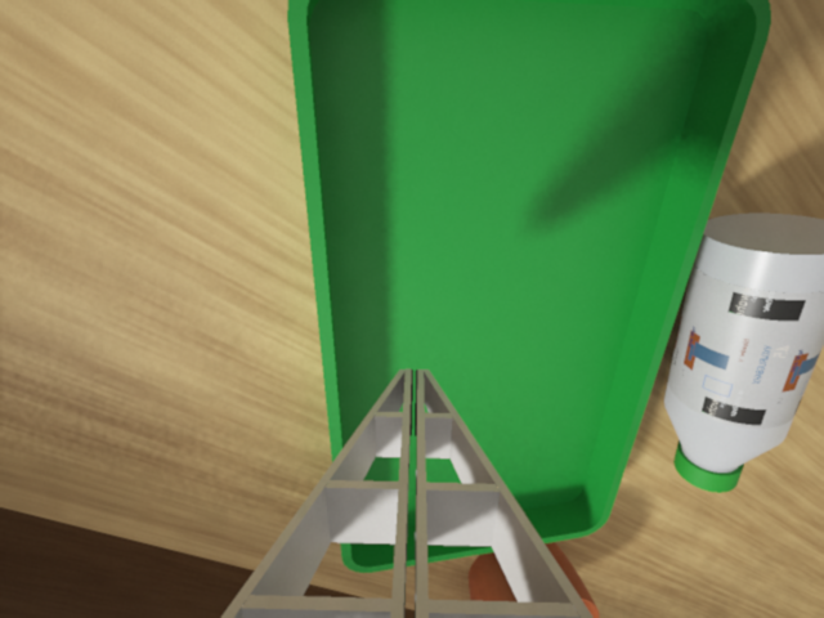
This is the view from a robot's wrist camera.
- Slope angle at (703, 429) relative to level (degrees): 61 degrees
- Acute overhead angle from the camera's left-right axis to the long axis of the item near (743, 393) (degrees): 83 degrees
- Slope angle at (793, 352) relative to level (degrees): 11 degrees
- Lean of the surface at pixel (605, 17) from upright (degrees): 90 degrees
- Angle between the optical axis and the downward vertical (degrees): 28 degrees
